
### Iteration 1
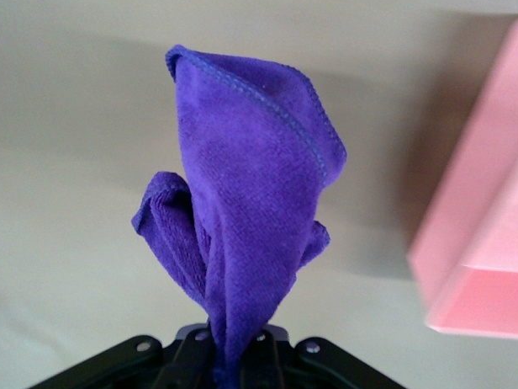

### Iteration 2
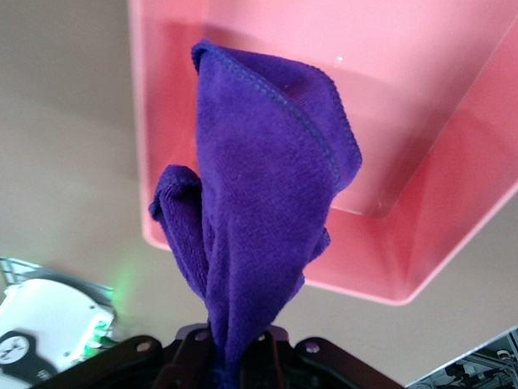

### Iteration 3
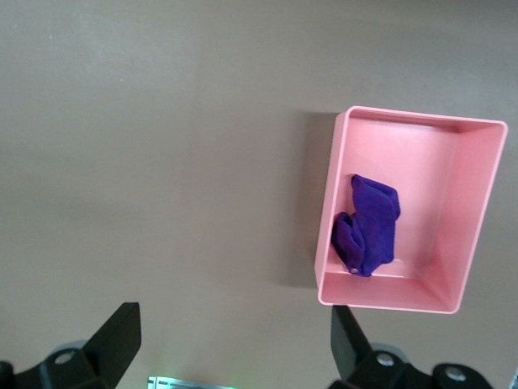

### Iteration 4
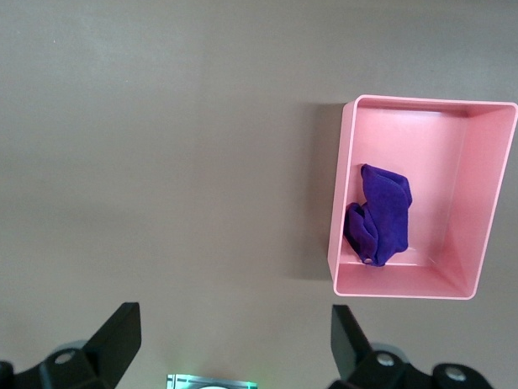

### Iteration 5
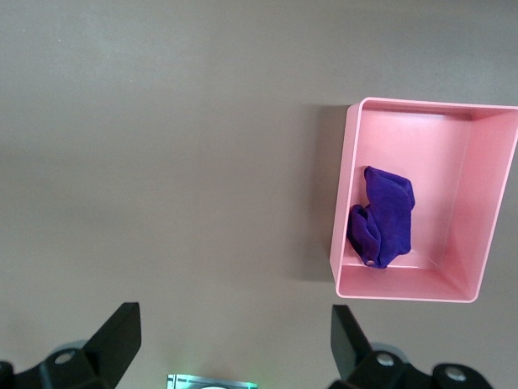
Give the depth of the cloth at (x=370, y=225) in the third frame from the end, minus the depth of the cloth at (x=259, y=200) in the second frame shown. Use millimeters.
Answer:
432
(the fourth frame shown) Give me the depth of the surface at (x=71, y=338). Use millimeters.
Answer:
680
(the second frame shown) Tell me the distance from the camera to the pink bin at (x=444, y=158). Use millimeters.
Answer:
278
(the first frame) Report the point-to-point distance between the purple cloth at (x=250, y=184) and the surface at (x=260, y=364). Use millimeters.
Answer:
61
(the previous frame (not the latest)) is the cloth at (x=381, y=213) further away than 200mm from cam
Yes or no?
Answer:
Yes.
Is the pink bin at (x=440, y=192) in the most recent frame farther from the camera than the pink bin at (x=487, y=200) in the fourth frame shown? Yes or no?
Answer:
Yes.
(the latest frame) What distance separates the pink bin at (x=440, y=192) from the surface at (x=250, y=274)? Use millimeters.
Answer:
391
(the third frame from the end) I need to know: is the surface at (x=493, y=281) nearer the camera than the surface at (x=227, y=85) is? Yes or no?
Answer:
No.
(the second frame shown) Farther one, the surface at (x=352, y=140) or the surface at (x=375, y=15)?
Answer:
surface at (x=375, y=15)
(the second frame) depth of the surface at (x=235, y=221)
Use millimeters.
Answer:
118
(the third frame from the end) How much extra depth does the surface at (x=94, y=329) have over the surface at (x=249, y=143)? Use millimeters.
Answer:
91
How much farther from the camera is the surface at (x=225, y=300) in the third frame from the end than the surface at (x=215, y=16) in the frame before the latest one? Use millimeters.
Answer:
128
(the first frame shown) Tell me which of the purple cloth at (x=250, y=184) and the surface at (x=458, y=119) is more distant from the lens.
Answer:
surface at (x=458, y=119)
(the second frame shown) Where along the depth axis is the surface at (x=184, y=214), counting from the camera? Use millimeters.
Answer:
163
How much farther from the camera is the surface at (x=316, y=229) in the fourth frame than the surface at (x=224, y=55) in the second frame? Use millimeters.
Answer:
475
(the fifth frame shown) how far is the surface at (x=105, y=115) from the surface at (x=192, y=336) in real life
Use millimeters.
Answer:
467
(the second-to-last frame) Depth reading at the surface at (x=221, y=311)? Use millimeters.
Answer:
663
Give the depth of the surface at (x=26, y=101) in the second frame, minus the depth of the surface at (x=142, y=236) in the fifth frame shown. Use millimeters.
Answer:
-286
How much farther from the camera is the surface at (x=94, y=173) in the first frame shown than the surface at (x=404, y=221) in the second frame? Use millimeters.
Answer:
69
